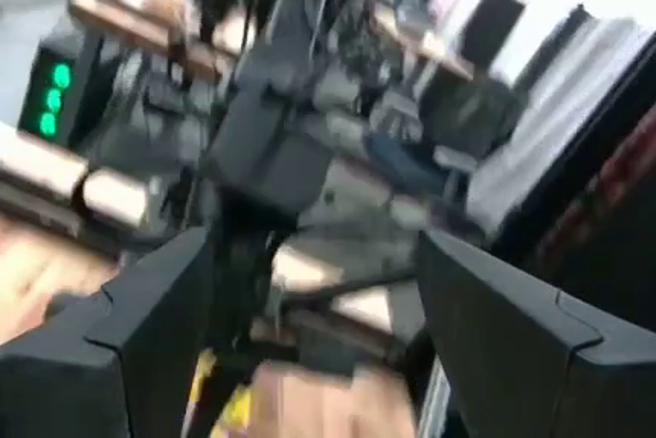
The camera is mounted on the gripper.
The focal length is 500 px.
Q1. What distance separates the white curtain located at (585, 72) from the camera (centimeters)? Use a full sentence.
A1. Relative to the camera, the white curtain located at (585, 72) sits at a depth of 345 cm.

